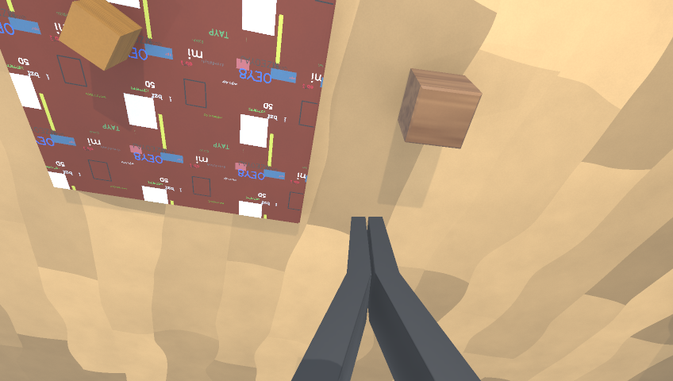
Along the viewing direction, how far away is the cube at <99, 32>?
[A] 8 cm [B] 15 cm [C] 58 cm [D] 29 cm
B
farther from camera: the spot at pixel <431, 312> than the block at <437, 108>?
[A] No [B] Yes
B
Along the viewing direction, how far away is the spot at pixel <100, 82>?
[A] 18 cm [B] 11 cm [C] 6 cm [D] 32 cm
A
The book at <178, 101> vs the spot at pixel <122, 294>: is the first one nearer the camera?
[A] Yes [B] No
A
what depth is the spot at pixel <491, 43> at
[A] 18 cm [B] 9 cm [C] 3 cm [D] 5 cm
A
